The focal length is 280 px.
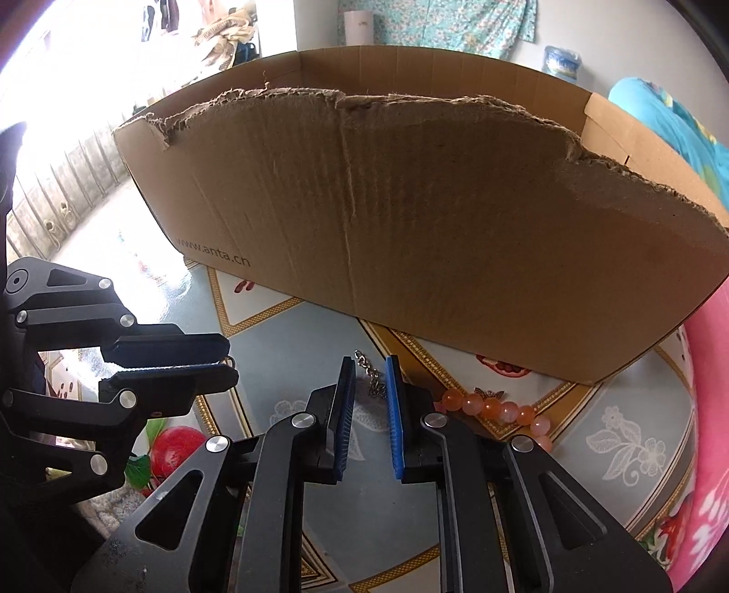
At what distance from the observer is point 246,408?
0.115 metres

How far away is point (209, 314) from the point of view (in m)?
0.146

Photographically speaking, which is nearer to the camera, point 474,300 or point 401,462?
point 401,462

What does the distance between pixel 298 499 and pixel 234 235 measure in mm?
113

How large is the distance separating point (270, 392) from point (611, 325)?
0.143 meters

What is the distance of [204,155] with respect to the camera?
0.081m

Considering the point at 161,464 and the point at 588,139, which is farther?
the point at 588,139

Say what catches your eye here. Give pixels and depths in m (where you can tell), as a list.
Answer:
- long cardboard box (456,228): 0.070 m
- orange bead bracelet (492,411)
- thin silver chain (374,383)
- fruit-print cloth (615,438)

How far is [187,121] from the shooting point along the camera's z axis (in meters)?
0.067

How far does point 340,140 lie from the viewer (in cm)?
6.0

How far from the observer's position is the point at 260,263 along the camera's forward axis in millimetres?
132

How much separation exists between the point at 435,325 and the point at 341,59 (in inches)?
10.46

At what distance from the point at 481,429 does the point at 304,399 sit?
81 millimetres

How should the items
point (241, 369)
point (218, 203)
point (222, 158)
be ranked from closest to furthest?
point (222, 158) < point (218, 203) < point (241, 369)

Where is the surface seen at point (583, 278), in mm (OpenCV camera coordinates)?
(59, -6, 62)

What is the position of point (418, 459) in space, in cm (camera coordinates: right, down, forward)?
(1.3, 4.5, 6.9)

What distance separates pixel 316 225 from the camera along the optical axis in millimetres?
92

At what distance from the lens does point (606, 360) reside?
0.280 ft
